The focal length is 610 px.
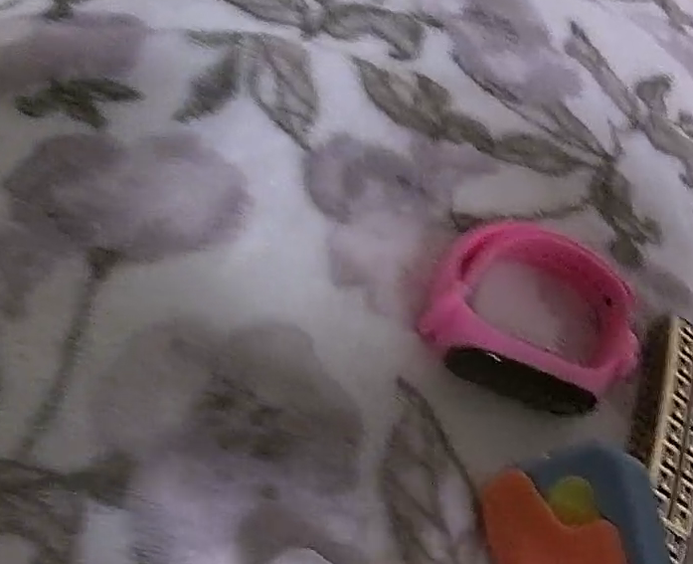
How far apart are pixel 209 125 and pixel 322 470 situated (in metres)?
0.104

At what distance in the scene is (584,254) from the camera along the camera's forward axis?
0.549ft

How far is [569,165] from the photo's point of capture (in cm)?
20.1

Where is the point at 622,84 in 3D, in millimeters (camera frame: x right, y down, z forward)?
(118, -89, 233)

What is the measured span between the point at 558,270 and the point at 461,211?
0.033 meters

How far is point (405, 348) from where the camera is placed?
0.508 feet

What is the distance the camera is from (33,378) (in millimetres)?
130

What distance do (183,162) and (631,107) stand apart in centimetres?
17.8

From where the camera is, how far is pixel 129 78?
0.177m

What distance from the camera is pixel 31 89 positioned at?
0.169 meters

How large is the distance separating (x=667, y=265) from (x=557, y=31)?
0.109 metres

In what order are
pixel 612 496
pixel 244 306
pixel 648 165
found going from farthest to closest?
pixel 648 165 > pixel 244 306 > pixel 612 496

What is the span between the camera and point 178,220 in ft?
0.516

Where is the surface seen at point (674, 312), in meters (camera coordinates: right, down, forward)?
(0.111, 0.004, 0.186)

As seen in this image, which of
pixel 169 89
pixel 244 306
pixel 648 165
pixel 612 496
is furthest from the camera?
pixel 648 165

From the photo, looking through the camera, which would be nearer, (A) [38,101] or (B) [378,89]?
(A) [38,101]

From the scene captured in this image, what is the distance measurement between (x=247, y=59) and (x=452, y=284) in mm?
100

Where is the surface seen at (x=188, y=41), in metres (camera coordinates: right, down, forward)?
(-0.048, -0.082, 0.188)

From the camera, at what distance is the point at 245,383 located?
0.141 m

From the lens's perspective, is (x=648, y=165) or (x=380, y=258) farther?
(x=648, y=165)

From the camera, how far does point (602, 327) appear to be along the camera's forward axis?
0.170 metres

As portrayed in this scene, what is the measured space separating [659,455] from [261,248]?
0.119 meters

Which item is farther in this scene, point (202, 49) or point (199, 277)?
point (202, 49)
